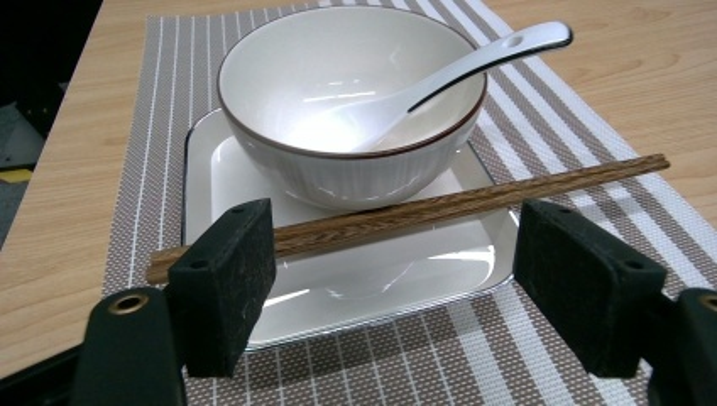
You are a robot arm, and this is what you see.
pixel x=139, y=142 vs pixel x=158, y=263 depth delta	3 inches.
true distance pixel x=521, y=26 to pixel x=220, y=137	11 inches.
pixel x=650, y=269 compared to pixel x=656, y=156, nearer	Pixel x=650, y=269.
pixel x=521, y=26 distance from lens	12 inches.
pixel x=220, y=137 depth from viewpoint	9 inches.
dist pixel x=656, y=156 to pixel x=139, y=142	12 inches.
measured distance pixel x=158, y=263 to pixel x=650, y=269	6 inches.
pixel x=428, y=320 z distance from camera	6 inches.
